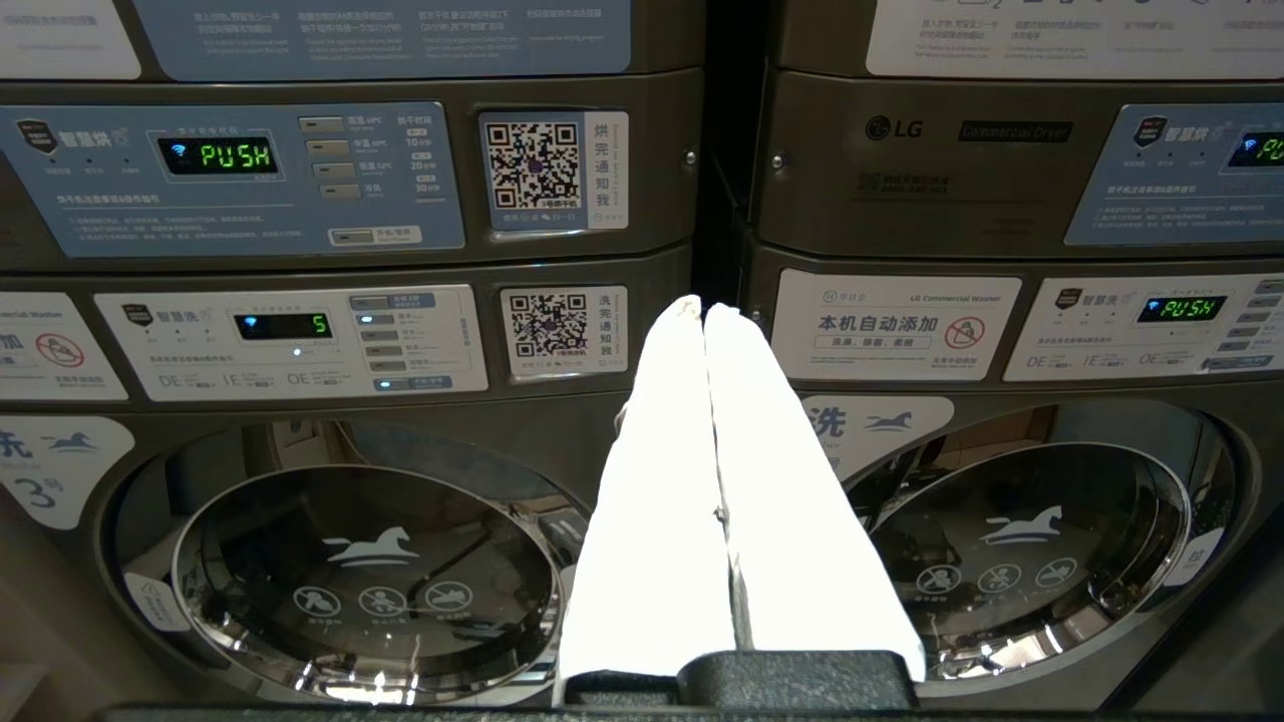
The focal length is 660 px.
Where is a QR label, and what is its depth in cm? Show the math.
Location: (568, 322)
Endpoints: (507, 333), (626, 329)
Size in the image = sqrt((626 - 507)^2 + (333 - 329)^2) = 119 px
Physical size: about 9.9 cm
Depth = focal length * physical size / size in the image = 660 * 9.9 / 119 = 54.9 cm
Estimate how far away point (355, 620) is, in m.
0.787
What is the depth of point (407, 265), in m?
0.498
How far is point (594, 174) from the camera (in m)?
0.472
